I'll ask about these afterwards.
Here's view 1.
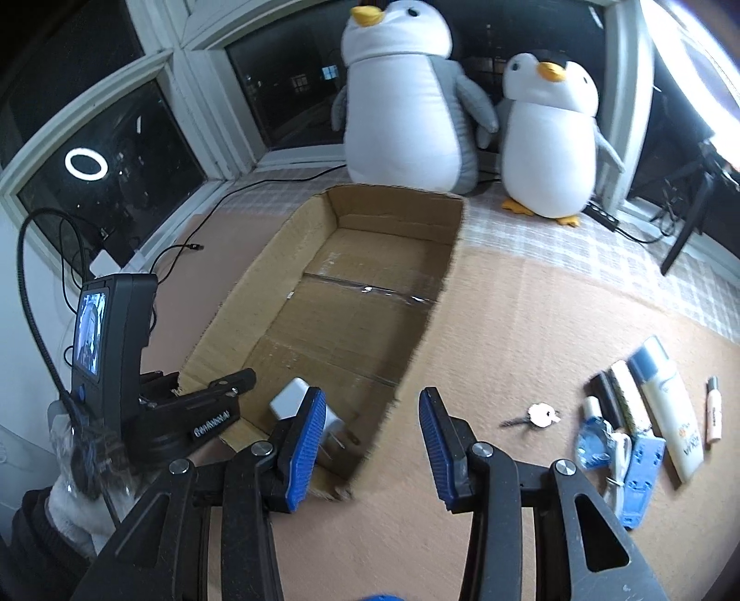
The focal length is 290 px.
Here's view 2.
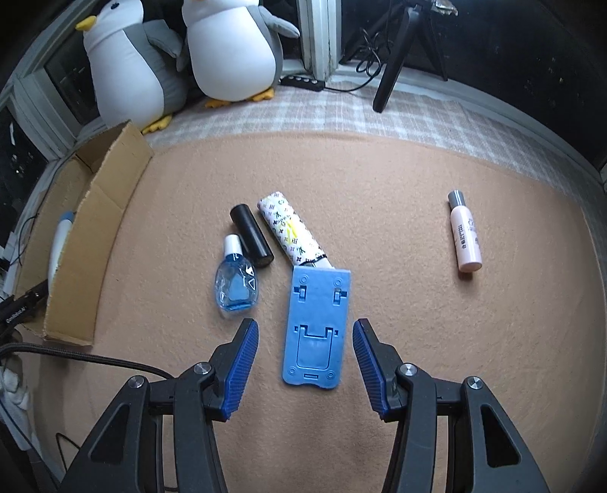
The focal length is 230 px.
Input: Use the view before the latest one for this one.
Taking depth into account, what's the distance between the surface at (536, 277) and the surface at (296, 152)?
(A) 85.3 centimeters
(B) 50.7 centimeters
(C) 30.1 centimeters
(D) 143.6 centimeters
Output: (B) 50.7 centimeters
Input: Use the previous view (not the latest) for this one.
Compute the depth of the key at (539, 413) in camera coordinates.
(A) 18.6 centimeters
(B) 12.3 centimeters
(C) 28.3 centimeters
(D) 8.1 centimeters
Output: (A) 18.6 centimeters
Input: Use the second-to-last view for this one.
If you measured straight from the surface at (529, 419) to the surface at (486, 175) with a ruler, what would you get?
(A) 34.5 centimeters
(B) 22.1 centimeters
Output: (A) 34.5 centimeters
